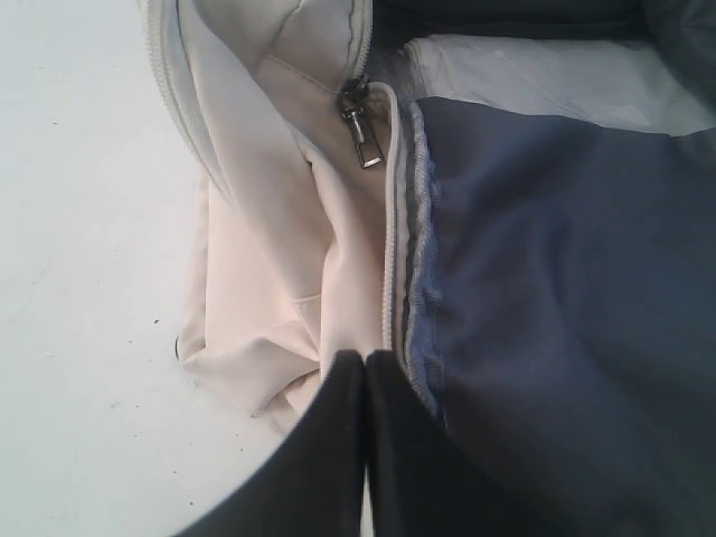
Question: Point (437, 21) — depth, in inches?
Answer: 16

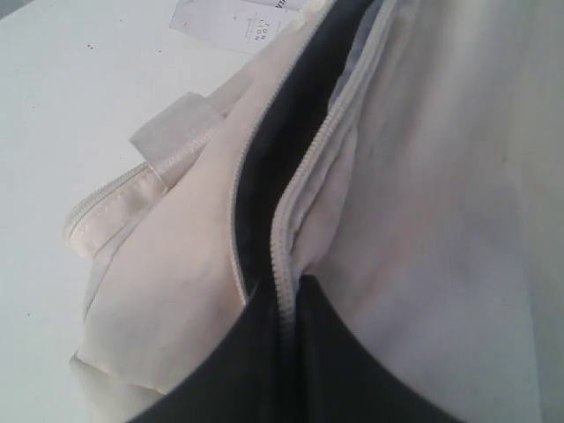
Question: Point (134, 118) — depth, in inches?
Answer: 14

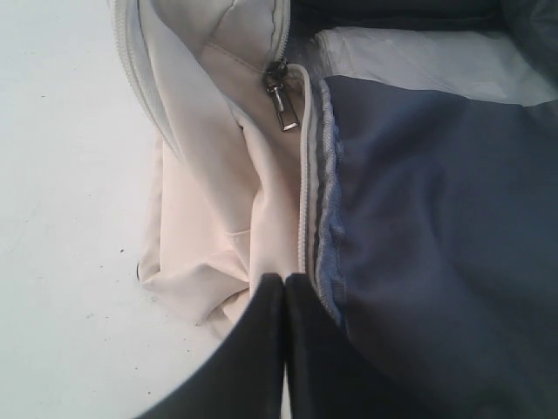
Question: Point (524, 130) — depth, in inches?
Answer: 11

